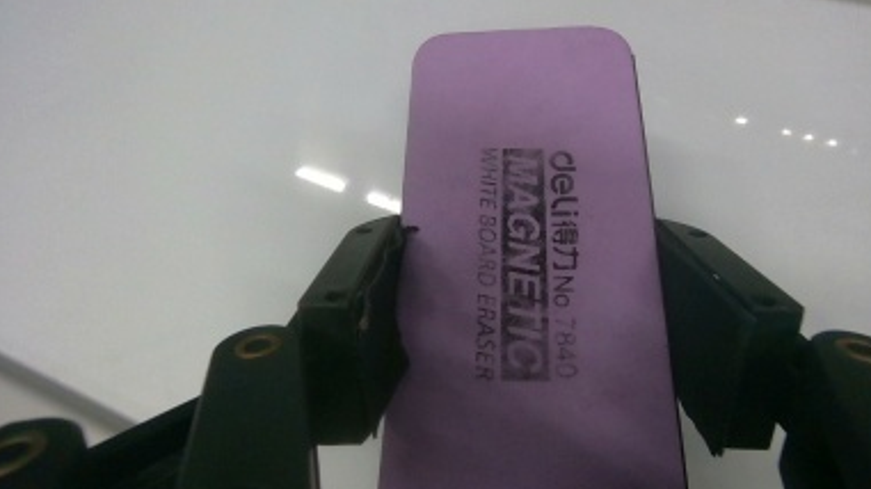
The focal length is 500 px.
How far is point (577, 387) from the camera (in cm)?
7.8
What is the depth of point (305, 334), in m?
0.07
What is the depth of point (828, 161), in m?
0.17
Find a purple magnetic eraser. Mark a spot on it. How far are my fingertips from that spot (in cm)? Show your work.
Where the fingertips would meet: pixel (514, 259), depth ~ 11.2 cm
Purple magnetic eraser: pixel (531, 421), depth ~ 7.6 cm
Forward = object depth - fingertip depth = 7.6 - 11.2 = -3.6 cm
Right of the fingertips ~ 0.0 cm
Down from the fingertips ~ 2.3 cm
Straight-line distance = sqrt(forward**2 + right**2 + down**2) = sqrt((-3.6)**2 + 0.0**2 + 2.3**2) = 4.3 cm
